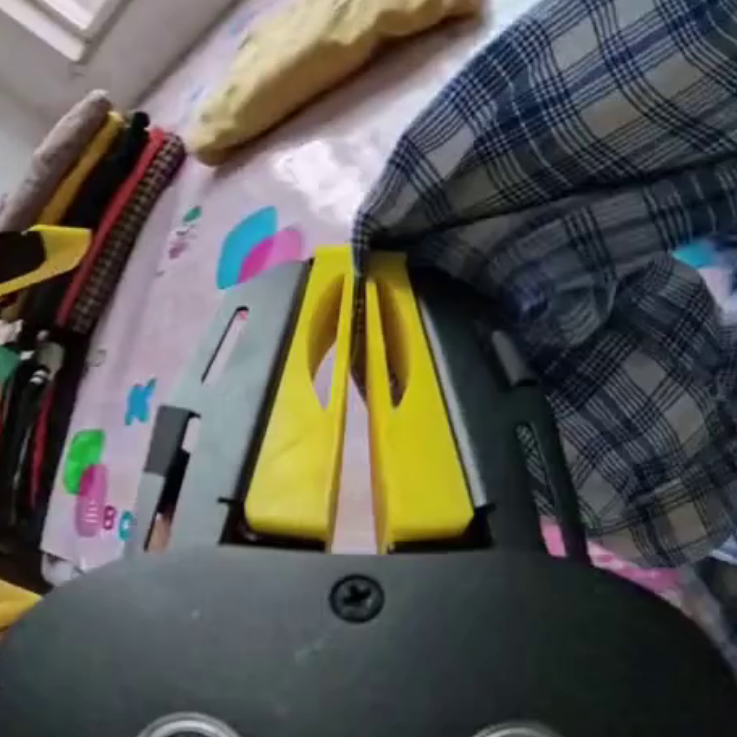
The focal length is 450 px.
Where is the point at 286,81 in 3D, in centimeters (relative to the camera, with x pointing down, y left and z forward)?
(-45.9, 13.3, 62.3)

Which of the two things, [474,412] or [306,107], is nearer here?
[474,412]

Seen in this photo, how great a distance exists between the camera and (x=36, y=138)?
79.30 inches

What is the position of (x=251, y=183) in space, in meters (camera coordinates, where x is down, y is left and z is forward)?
(-0.310, 0.202, 0.709)

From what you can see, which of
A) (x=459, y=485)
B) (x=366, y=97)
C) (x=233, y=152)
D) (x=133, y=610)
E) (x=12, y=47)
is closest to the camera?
(x=133, y=610)

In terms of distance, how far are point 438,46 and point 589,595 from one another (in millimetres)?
656

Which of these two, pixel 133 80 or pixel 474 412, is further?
pixel 133 80

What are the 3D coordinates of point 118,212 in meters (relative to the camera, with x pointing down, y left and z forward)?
(-0.353, 0.615, 0.954)

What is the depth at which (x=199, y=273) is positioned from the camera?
0.708 m

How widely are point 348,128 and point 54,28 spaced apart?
2.388 metres

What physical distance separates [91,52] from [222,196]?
1.975 m

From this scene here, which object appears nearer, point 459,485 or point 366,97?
point 459,485

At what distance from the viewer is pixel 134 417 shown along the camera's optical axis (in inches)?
27.79

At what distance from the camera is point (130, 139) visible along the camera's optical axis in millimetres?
899

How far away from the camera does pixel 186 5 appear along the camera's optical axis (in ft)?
5.021

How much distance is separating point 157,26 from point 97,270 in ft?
5.229

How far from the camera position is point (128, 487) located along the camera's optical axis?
0.645m

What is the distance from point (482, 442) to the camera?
0.075 m

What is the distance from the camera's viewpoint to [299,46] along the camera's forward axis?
22.83 inches

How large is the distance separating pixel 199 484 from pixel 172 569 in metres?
0.016

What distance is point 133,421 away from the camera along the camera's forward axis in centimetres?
70.2

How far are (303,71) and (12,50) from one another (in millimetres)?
2412

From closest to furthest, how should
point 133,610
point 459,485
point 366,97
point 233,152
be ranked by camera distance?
point 133,610, point 459,485, point 366,97, point 233,152
